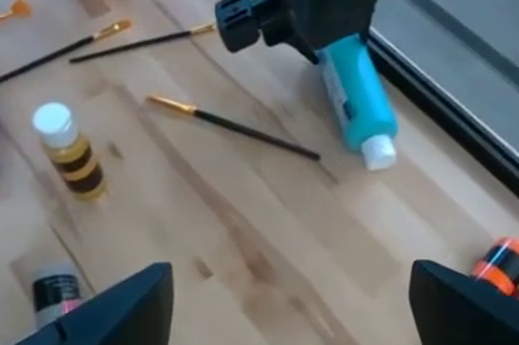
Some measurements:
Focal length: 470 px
Question: If you crop this photo a little at a time from the bottom edge, which of the yellow bottle seen at (x=65, y=144) or the teal bottle seen at (x=355, y=90) gets cut off first?
A: the teal bottle
B: the yellow bottle
Answer: B: the yellow bottle

Question: Which side of the yellow bottle seen at (x=65, y=144), left or right in the camera view, faces away from the teal bottle seen at (x=355, y=90)?
A: left
B: right
Answer: A: left

Question: Tracing a straight line with your finger from the yellow bottle seen at (x=65, y=144) toward the teal bottle seen at (x=355, y=90), do you move left or right?
A: left
B: right
Answer: B: right

